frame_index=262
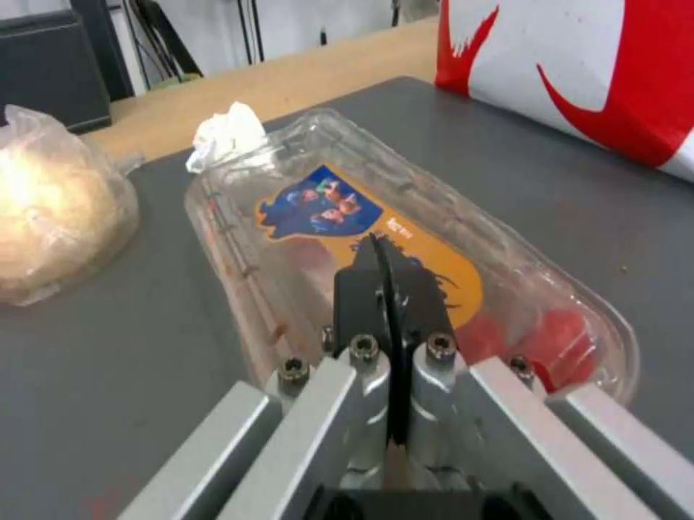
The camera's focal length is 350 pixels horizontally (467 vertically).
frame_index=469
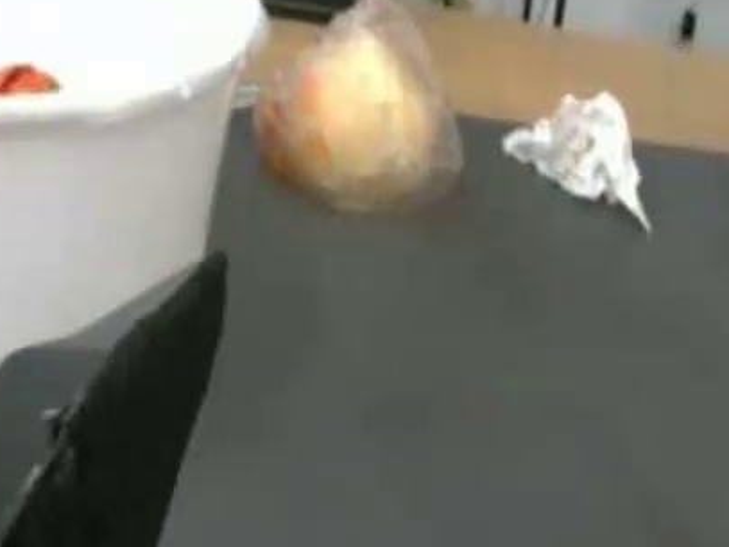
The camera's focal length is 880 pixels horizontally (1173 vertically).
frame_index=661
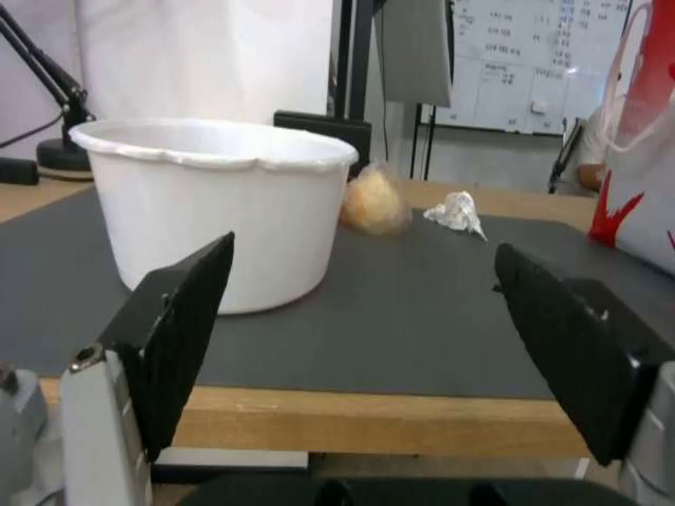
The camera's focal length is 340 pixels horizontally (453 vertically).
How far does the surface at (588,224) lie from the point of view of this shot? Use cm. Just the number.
64.4

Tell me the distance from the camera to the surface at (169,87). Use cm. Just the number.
78.7

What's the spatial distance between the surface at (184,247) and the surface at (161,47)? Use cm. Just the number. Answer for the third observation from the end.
204.7

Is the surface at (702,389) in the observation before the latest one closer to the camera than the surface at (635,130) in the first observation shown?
No

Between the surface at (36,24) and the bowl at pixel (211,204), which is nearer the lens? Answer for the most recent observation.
bowl at pixel (211,204)

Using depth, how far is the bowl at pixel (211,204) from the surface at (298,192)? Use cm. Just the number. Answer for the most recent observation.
5.8

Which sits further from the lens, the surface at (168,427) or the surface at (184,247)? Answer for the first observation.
surface at (184,247)

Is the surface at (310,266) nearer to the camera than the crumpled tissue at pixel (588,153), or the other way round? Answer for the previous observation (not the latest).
surface at (310,266)

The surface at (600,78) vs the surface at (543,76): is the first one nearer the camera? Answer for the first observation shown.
Yes

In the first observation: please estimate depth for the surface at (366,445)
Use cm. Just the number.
9.3

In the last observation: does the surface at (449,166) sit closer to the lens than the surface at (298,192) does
No

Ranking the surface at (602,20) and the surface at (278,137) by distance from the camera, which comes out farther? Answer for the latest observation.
surface at (602,20)

